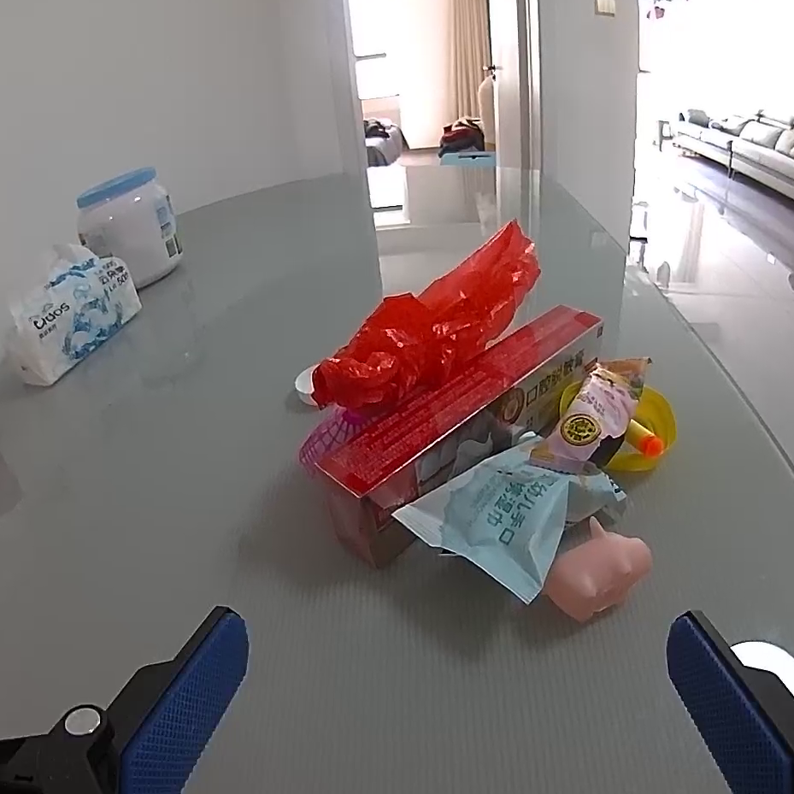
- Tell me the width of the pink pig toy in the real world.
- 0.046 meters, roughly.
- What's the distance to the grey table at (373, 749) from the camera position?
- Somewhere near 0.197 meters.
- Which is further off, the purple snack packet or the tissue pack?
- It's the tissue pack.
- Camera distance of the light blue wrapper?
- Looks like 0.236 meters.
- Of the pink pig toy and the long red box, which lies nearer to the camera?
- Pretty sure it's the pink pig toy.
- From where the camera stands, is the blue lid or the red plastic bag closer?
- The red plastic bag is closer to the camera.
